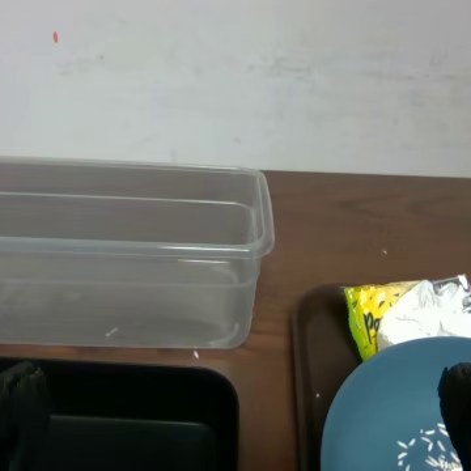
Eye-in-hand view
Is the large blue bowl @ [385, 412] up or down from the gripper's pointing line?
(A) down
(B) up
(A)
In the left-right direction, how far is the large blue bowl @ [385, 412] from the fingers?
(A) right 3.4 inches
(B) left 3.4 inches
(A)
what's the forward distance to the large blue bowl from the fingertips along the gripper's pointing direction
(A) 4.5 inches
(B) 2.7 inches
(A)
